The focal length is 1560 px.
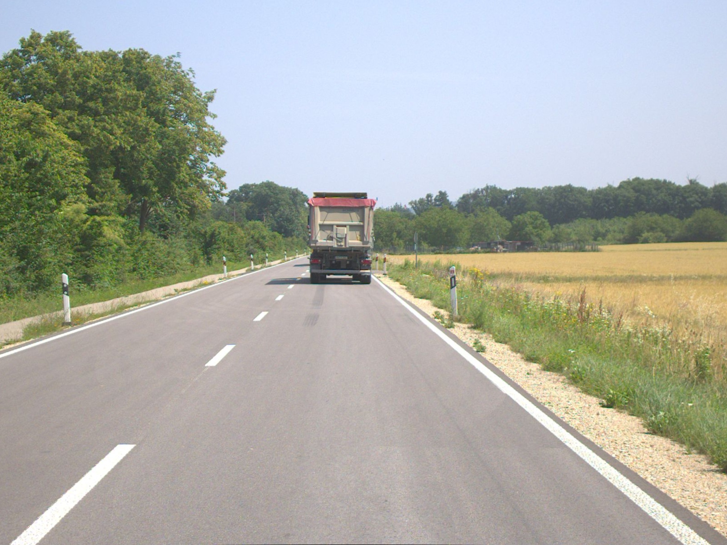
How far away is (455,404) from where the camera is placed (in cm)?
1529

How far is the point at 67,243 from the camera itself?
50.7 metres

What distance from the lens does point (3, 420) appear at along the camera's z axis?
46.1ft

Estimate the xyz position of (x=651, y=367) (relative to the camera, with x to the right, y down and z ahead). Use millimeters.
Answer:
(3503, 1154, 19012)

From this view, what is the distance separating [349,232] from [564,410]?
45.5 m

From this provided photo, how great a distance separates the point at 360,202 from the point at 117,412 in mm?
46767

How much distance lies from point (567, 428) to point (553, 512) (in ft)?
13.9

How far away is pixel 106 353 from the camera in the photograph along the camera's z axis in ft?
74.8

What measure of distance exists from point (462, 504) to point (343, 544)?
57.8 inches

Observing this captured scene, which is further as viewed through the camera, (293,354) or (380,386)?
(293,354)

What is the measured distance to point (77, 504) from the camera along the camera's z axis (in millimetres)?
9183

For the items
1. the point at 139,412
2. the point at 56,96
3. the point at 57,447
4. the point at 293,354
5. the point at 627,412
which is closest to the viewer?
the point at 57,447

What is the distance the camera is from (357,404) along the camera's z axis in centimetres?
1513

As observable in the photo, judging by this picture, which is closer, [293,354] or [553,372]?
[553,372]

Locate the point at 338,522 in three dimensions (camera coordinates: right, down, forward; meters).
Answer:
(-0.14, 1.37, 8.61)

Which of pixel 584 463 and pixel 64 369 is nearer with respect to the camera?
pixel 584 463

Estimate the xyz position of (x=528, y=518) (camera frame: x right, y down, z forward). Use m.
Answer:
(0.93, 1.39, 8.84)

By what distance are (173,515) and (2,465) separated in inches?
108

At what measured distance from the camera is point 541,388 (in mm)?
17541

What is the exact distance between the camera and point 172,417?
13842mm

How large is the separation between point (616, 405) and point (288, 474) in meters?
6.11

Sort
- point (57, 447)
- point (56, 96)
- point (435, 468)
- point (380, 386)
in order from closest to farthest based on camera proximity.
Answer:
1. point (435, 468)
2. point (57, 447)
3. point (380, 386)
4. point (56, 96)

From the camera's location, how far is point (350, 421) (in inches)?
537
